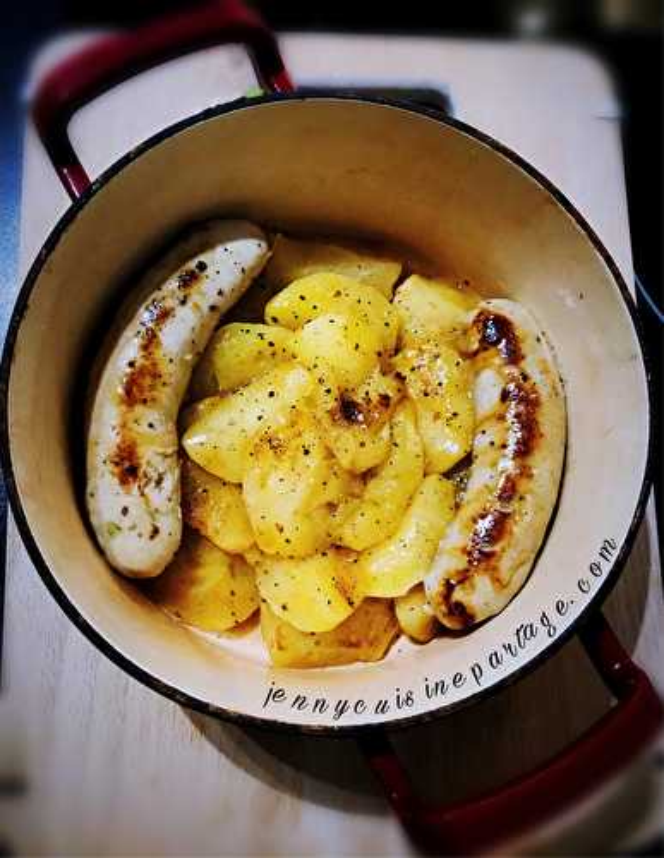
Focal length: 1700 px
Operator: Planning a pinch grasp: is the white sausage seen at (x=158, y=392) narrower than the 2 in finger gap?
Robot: yes
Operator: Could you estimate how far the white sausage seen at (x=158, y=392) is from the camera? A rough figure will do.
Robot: About 26 in from the camera.
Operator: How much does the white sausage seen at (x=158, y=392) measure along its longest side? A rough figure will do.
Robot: I'd guess 6 in.
